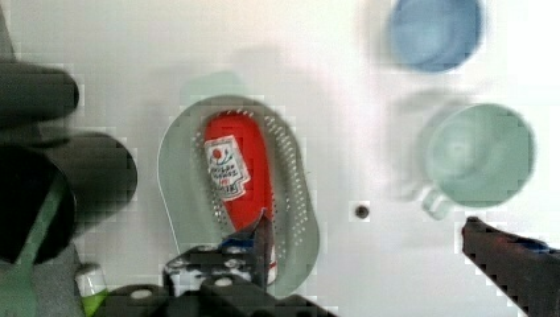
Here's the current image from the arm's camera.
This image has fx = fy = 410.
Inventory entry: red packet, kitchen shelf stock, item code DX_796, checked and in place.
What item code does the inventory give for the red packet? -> The item code given for the red packet is DX_796.
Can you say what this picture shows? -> A view from above shows a gripper over a white surface with a red packet in a pale green container, a green cup, a blue bowl and some dark objects at the left.
Which is closer to the camera if you compare pixel x=546, y=259 and the Ketchup seen at x=234, y=172? -> Pixel x=546, y=259
How far is the Ketchup seen at x=234, y=172 to pixel x=546, y=259? Round it. Write numbers in words. -> Thirty-three centimetres
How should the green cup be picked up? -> Grip it gently by its handle or rim and keep it level in case there is something inside.
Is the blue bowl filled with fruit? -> No, there is no fruit in the blue bowl.
what depth is pixel x=275, y=120 at
Round it. Write numbers in words. -> Forty-four centimetres
